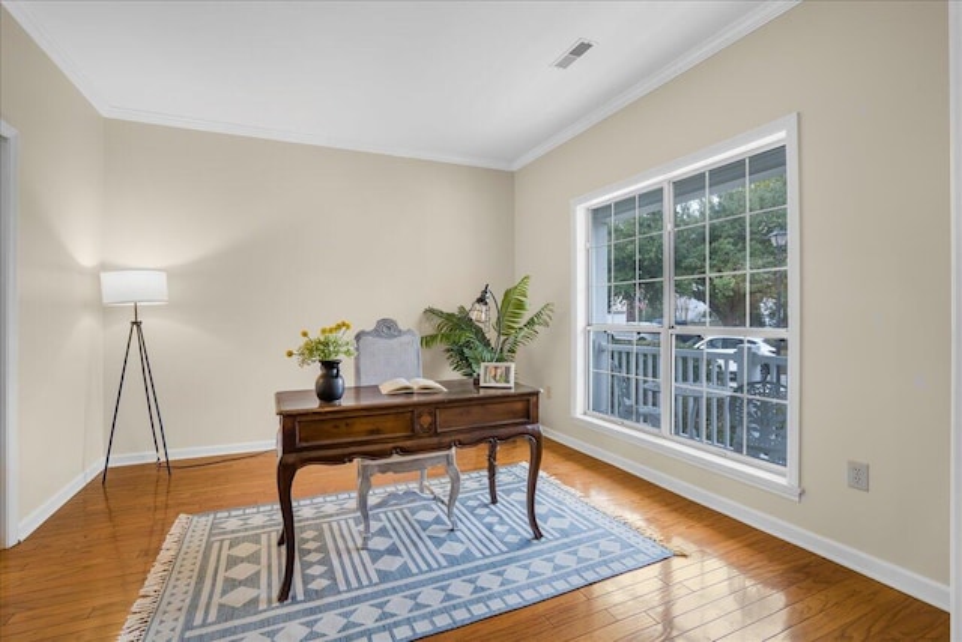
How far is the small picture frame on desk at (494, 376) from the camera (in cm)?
258.2
